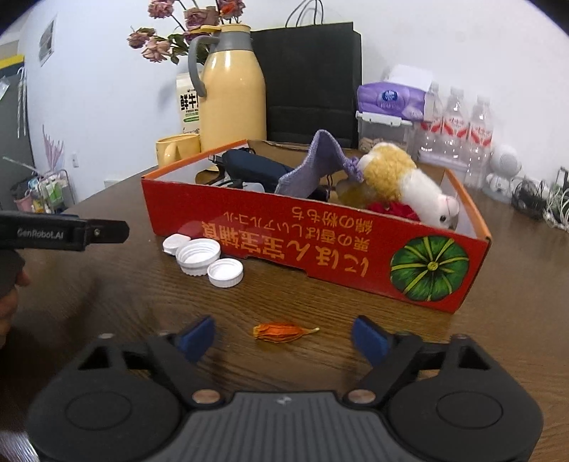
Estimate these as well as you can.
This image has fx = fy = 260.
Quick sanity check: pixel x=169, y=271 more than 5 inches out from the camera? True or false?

True.

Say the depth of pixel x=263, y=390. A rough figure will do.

The scene depth at pixel x=263, y=390 is 5 inches.

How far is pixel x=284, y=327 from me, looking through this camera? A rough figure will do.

Pixel x=284, y=327 lies at roughly 7 inches from the camera.

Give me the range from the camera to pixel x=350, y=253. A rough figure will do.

The depth of pixel x=350, y=253 is 8 inches.

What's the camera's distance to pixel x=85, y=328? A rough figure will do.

Pixel x=85, y=328 is at a depth of 6 inches.

